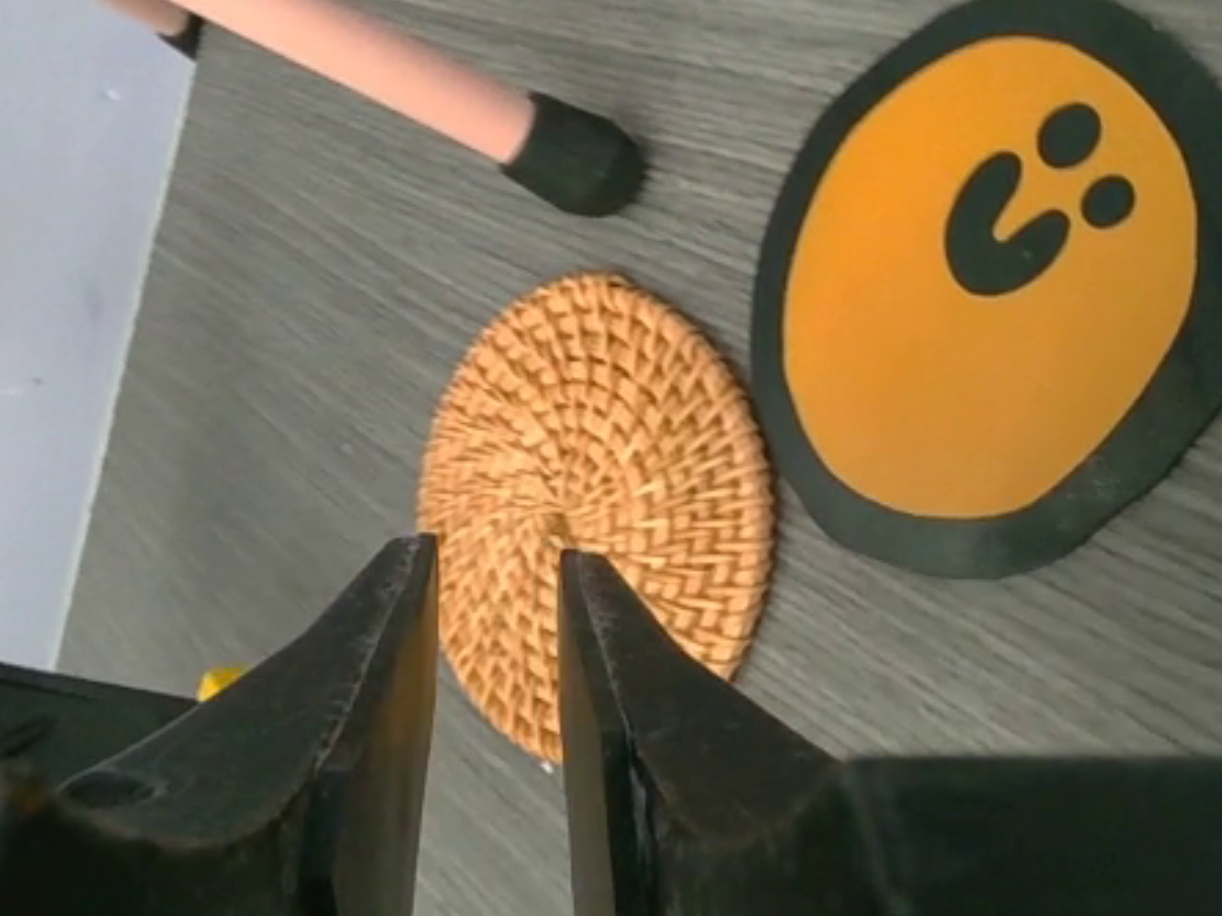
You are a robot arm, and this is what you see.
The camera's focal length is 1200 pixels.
Query: Before I do anything, I need to know how wide the black-and-orange smiley coaster @ column 1019, row 244 is. [inches] Number only.
Result: 3.4
Query: As seen in the photo, which lies farther from the camera: the black-and-orange smiley coaster @ column 1019, row 244 or the woven wicker coaster @ column 597, row 448?
Result: woven wicker coaster
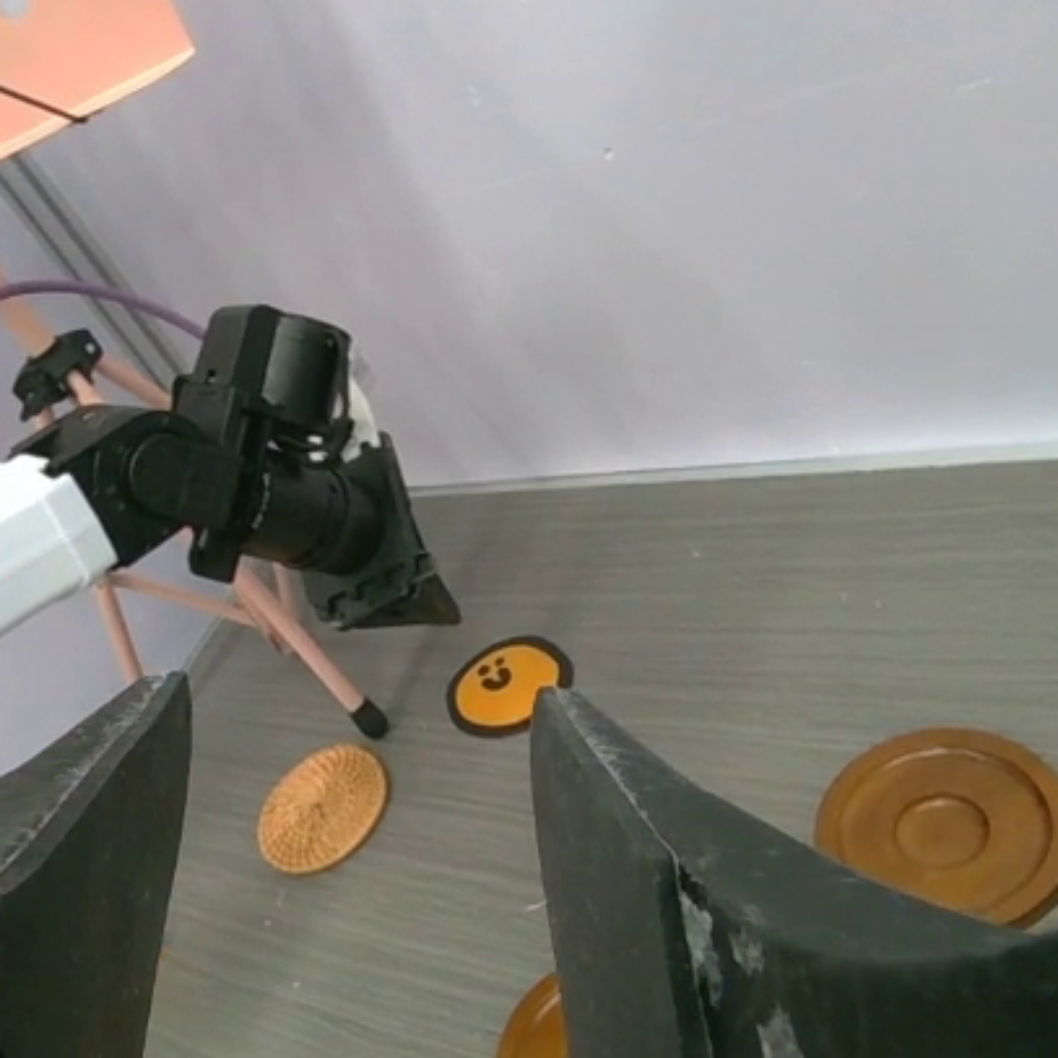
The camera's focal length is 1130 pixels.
Query: Before I do anything, I need to know how wide the orange-tan coaster @ column 323, row 807 is. [inches] Number only.
Result: 3.8
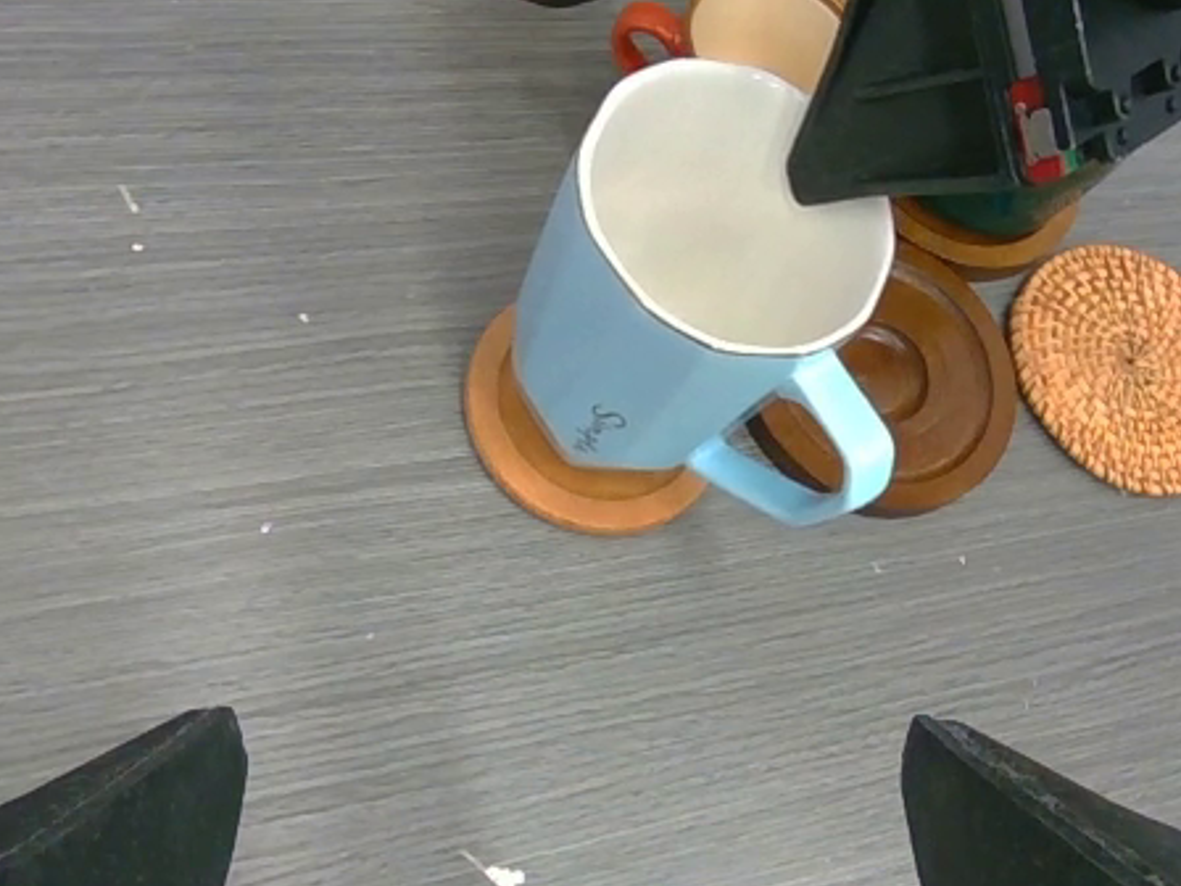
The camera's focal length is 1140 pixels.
Query: Before I do anything, I need to know how wide the white-blue cup is. [inches] Number only.
Result: 3.1
